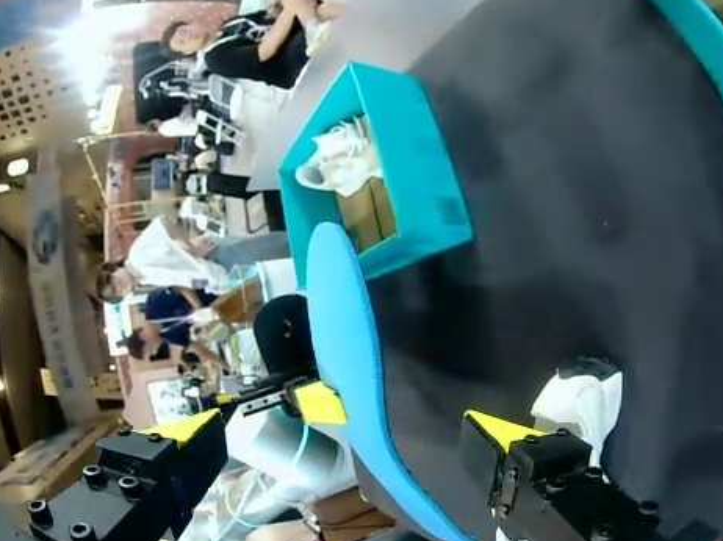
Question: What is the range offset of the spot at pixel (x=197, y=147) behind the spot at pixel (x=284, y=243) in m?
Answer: 3.48 m

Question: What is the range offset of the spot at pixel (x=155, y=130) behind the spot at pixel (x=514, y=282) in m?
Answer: 4.32 m

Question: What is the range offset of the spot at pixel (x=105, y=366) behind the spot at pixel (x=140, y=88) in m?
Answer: 0.93 m

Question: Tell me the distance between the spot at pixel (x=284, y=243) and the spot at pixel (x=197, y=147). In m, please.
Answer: 4.82 m

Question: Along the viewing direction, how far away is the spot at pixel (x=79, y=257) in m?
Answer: 4.54 m

